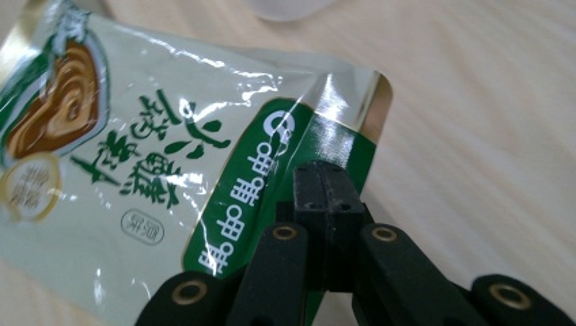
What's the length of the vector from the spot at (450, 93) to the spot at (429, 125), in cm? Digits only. 1.7
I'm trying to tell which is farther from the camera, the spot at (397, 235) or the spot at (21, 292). spot at (21, 292)
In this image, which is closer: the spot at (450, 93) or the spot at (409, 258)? spot at (409, 258)
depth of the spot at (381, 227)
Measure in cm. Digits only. 7.5
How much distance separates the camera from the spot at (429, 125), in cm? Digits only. 11.7
